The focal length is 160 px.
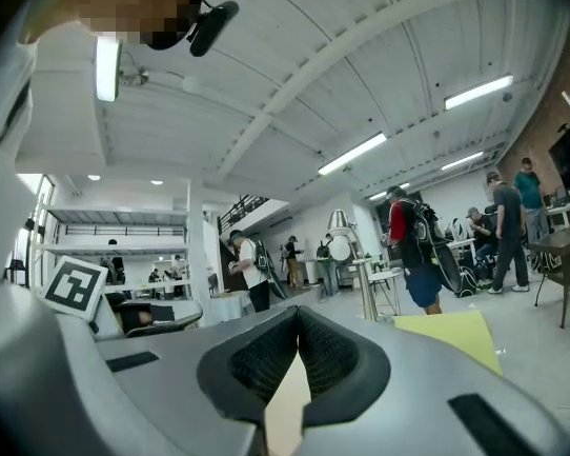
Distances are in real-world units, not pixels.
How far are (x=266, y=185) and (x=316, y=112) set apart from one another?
2076 mm

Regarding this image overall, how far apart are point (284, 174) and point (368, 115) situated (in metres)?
2.030

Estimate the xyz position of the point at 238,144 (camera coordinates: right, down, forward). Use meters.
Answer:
(-0.718, -1.245, 2.212)

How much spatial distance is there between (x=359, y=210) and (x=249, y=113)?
412.1 centimetres

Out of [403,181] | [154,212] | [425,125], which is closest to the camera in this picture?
[154,212]

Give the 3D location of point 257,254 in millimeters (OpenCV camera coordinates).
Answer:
(-390, 364, 2179)

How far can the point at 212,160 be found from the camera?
2569 millimetres

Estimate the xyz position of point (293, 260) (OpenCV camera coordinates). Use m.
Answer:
(0.274, 1.028, 4.908)

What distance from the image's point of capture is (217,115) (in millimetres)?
1727

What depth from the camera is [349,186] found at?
443.9cm

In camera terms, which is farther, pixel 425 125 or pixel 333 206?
pixel 333 206

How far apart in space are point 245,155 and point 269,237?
4.078 metres

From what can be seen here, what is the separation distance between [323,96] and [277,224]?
4.857 meters

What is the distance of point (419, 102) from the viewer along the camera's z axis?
1.538 m

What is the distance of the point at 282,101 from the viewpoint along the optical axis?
1.527 meters

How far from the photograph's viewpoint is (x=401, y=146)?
2.651 metres

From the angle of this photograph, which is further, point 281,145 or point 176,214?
point 281,145

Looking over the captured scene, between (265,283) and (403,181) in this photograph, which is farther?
(403,181)

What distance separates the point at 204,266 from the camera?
223.5 centimetres

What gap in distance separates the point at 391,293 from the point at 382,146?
3.042m

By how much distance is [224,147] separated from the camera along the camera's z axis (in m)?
2.342

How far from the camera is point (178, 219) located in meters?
2.043

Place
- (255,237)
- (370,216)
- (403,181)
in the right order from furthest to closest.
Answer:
(255,237) → (370,216) → (403,181)
